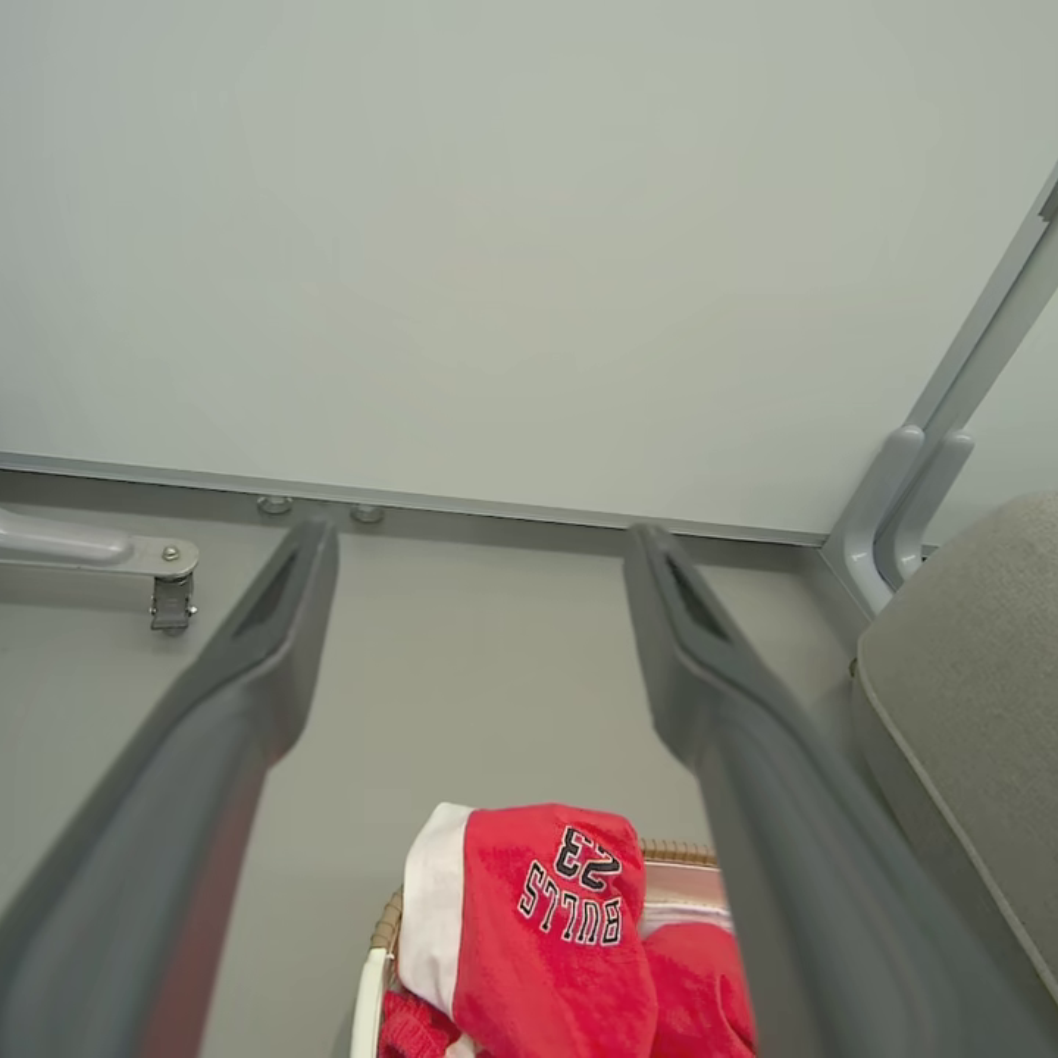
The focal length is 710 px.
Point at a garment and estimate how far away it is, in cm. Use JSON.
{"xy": [526, 876], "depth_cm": 40.4}
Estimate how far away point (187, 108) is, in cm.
55.8
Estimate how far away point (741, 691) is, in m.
0.082
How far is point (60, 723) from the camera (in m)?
0.615
